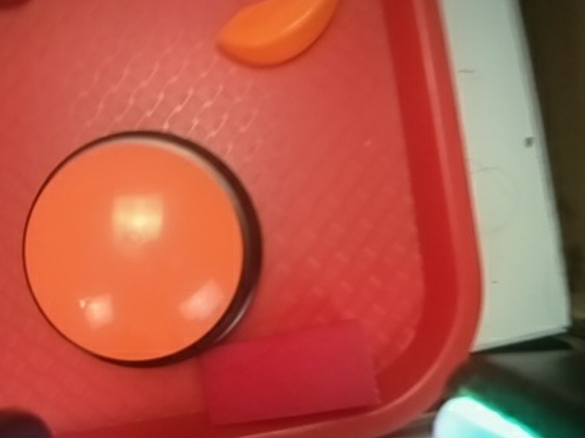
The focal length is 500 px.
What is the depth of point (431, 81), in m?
0.193
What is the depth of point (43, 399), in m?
0.198
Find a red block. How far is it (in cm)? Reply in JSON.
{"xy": [290, 374], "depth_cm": 18.9}
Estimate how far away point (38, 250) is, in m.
0.164
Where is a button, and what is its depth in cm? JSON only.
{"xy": [139, 250], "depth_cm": 16.4}
